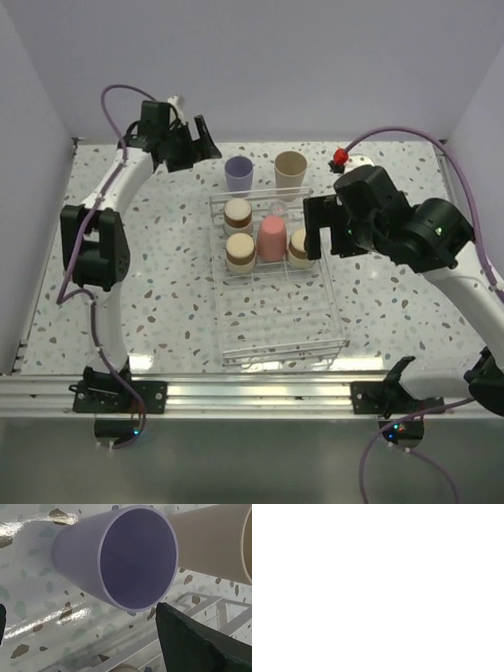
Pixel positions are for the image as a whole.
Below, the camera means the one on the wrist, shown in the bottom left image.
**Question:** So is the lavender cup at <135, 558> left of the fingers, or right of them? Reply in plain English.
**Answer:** Relative to the end effector, the lavender cup at <135, 558> falls on the right.

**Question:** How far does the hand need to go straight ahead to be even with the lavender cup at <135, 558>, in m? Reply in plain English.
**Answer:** Counting only the direction the gripper points, the lavender cup at <135, 558> is ahead of the jaw tips by 0.08 meters.

